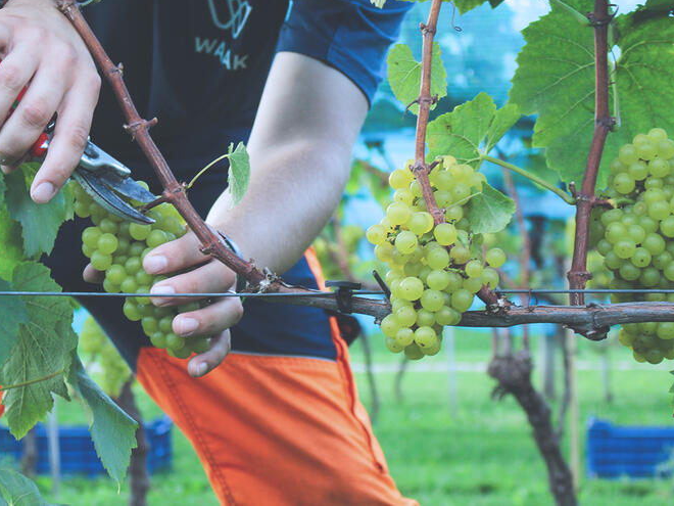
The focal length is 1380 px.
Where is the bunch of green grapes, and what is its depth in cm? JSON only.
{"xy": [650, 236], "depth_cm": 94.1}
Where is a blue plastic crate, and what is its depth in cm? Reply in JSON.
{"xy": [84, 447], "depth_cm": 466.6}
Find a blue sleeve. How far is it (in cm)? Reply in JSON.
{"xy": [341, 9], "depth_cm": 139.2}
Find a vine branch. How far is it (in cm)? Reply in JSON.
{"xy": [128, 104], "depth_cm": 96.4}
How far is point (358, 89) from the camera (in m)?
1.431
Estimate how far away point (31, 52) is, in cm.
93.8
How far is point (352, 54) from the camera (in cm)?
140.7
